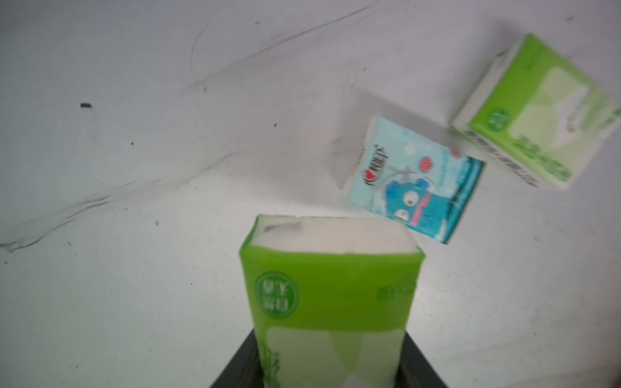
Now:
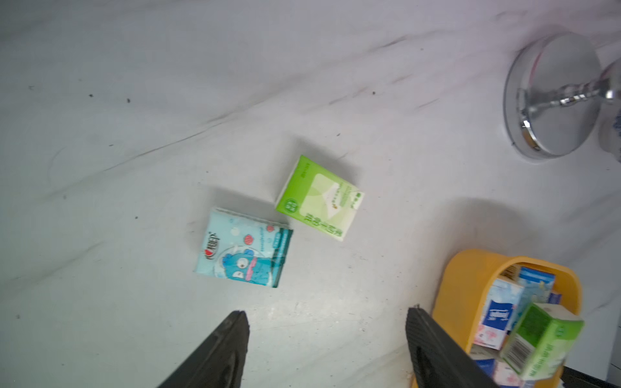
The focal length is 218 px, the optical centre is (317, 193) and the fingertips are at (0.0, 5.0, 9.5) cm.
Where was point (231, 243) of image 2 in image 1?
[402, 166]
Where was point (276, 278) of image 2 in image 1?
[449, 230]
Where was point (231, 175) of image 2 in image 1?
[395, 76]
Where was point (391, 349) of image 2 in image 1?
[569, 370]
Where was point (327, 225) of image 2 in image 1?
[549, 159]
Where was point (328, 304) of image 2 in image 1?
[492, 285]
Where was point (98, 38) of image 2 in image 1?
out of view
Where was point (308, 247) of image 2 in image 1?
[493, 195]
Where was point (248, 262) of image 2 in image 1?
[419, 199]
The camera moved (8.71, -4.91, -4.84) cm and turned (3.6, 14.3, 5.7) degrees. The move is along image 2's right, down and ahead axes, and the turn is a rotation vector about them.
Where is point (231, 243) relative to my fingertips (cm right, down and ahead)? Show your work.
Match in image 1: (402, 166)
Lens distortion: small
With the camera's turn undone = (402, 166) rotated by (-3.6, -14.3, -5.7) degrees = (341, 176)
Parallax in x = 341 − 231 = 110 px
Pixels from centre = 341 − 317 = 24 px
Depth = (focal length × move right − pixels from centre × move ahead) ÷ parallax = (218 × 8.71 − 24 × (-4.84)) ÷ 110 = (1898.78 − (-116.16)) ÷ 110 = 2014.94 ÷ 110 = 18.3 cm
Right of the camera ≈ -7.3 cm
Down from the camera ≈ 3.9 cm
Offset = (right, down, depth) − fingertips = (-7.3, 3.9, 18.3) − (0.0, 5.0, 9.5) = (-7.3, -1.1, 8.8) cm
Between the fingers? no
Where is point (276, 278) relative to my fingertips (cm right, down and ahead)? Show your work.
Match in image 1: (449, 230)
Lens distortion: small
With the camera's turn undone = (449, 230) rotated by (-3.6, -14.3, -5.7) degrees = (387, 230)
Parallax in x = 387 − 276 = 111 px
Pixels from centre = 387 − 317 = 70 px
Depth = (focal length × move right − pixels from centre × move ahead) ÷ parallax = (218 × 8.71 − 70 × (-4.84)) ÷ 111 = (1898.78 − (-338.8)) ÷ 111 = 2237.58 ÷ 111 = 20.2 cm
Right of the camera ≈ -3.9 cm
Down from the camera ≈ 7.4 cm
Offset = (right, down, depth) − fingertips = (-3.9, 7.4, 20.2) − (0.0, 5.0, 9.5) = (-3.9, 2.4, 10.7) cm
Between the fingers? no
